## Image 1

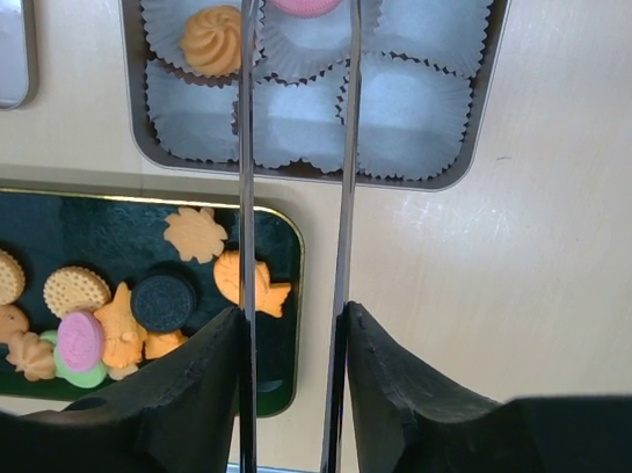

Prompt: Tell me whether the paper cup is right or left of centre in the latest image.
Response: Right.

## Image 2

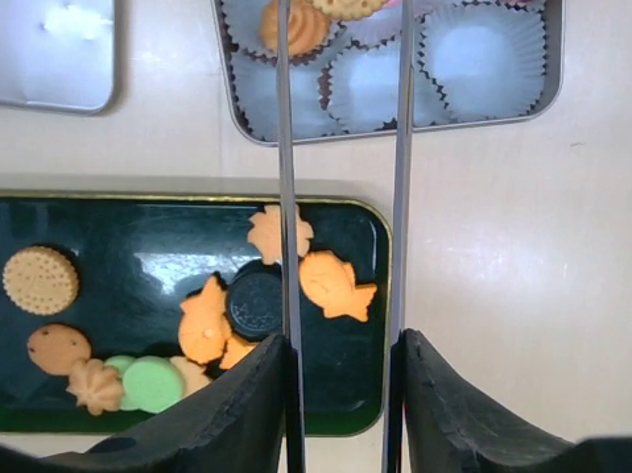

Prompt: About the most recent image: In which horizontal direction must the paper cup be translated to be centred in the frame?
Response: Left.

